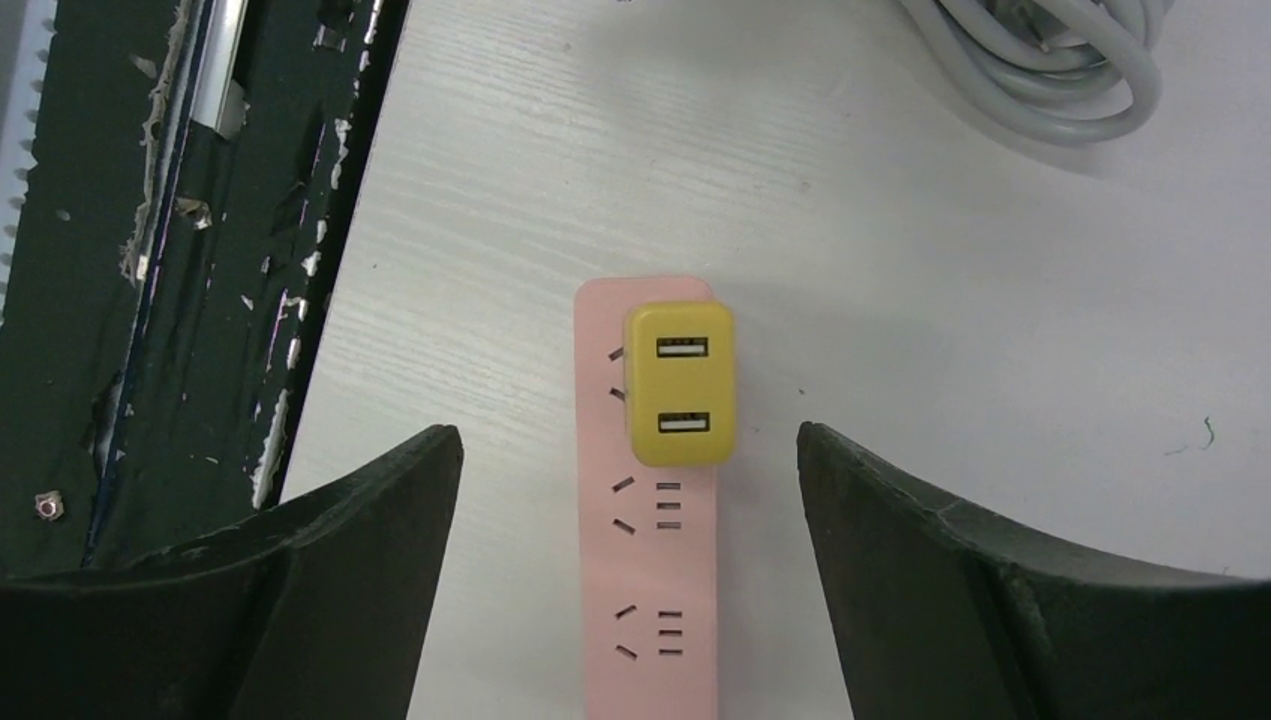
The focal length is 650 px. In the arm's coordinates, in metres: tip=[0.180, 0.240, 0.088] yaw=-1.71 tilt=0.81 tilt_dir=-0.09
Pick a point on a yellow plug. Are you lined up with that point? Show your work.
Yellow plug: at (676, 348)
Spot straight below the gripper: (626, 430)
Gap right in the picture ≈ 0.012 m
Gap up in the picture ≈ 0.019 m
Picture right, in the arm's axes = (cos(yaw), sin(yaw)) = (cos(-1.71), sin(-1.71)) = (-0.139, -0.990)
Picture up, in the arm's axes = (-sin(yaw), cos(yaw)) = (0.990, -0.139)
Move = gap right × picture right + gap up × picture up = 0.012 × (-0.139, -0.990) + 0.019 × (0.990, -0.139) = (0.017, -0.015) m
Goal = tip + move = (0.180, 0.240) + (0.017, -0.015) = (0.197, 0.225) m
Length of the move = √(0.017² + (-0.015)²) = 0.023 m
Lined up (within 0.02 m)? 0.023 ≥ 0.02, so no
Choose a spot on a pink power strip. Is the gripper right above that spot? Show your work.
Pink power strip: at (646, 506)
Spot straight below the gripper: (626, 430)
Gap right in the picture ≈ 0.004 m
Gap up in the picture ≈ -0.033 m
Picture right, in the arm's axes = (cos(yaw), sin(yaw)) = (cos(-1.71), sin(-1.71)) = (-0.139, -0.990)
Picture up, in the arm's axes = (-sin(yaw), cos(yaw)) = (0.990, -0.139)
Move = gap right × picture right + gap up × picture up = 0.004 × (-0.139, -0.990) + (-0.033) × (0.990, -0.139) = (-0.033, 0.001) m
Goal = tip + move = (0.180, 0.240) + (-0.033, 0.001) = (0.147, 0.241) m
Length of the move = √((-0.033)² + 0.001²) = 0.033 m
Lined up (within 0.02 m)? 0.033 ≥ 0.02, so no
